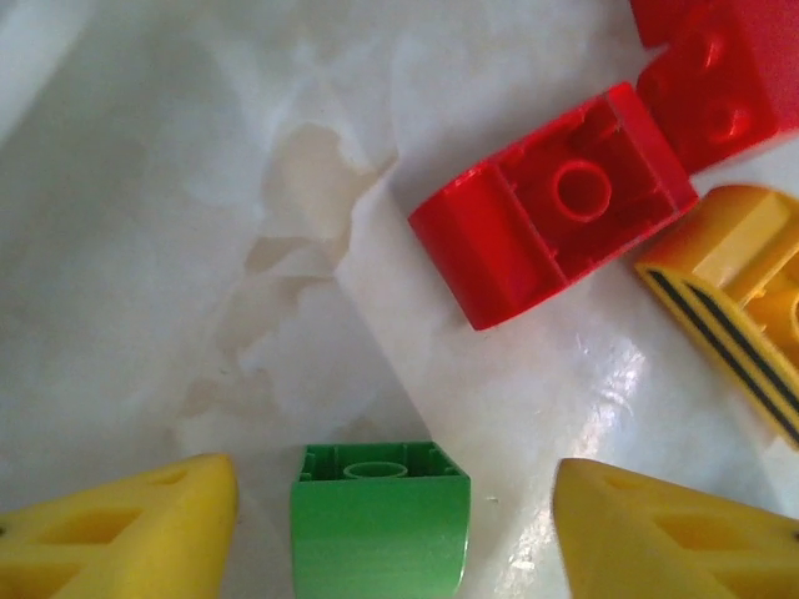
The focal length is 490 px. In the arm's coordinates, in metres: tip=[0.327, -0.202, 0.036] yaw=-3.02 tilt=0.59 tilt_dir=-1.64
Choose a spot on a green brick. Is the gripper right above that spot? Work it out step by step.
Green brick: pixel (378, 511)
Going straight down, the gripper lands at: (395, 482)
Offset right in the image: about -0.003 m
Offset up in the image: about -0.004 m
Image right, in the arm's axes = (cos(yaw), sin(yaw)) = (cos(-3.02), sin(-3.02)) = (-0.993, -0.121)
Image up, in the arm's axes = (-sin(yaw), cos(yaw)) = (0.121, -0.993)
Move = offset right * image right + offset up * image up = -0.003 * (-0.993, -0.121) + (-0.004) * (0.121, -0.993) = (0.002, 0.004) m
New position = tip + move = (0.327, -0.202) + (0.002, 0.004) = (0.329, -0.198) m
Distance to move = sqrt(0.002^2 + 0.004^2) = 0.004 m
Lined up (within 0.02 m)? 0.004 < 0.02, so yes
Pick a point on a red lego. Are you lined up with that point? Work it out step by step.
Red lego: pixel (581, 190)
Going straight down, the gripper lands at: (395, 482)
Offset right in the image: about 0.042 m
Offset up in the image: about 0.060 m
Image right, in the arm's axes = (cos(yaw), sin(yaw)) = (cos(-3.02), sin(-3.02)) = (-0.993, -0.121)
Image up, in the arm's axes = (-sin(yaw), cos(yaw)) = (0.121, -0.993)
Move = offset right * image right + offset up * image up = 0.042 * (-0.993, -0.121) + 0.060 * (0.121, -0.993) = (-0.034, -0.065) m
New position = tip + move = (0.327, -0.202) + (-0.034, -0.065) = (0.293, -0.267) m
Distance to move = sqrt((-0.034)^2 + (-0.065)^2) = 0.073 m
Lined up (within 0.02 m)? 0.073 >= 0.02, so no
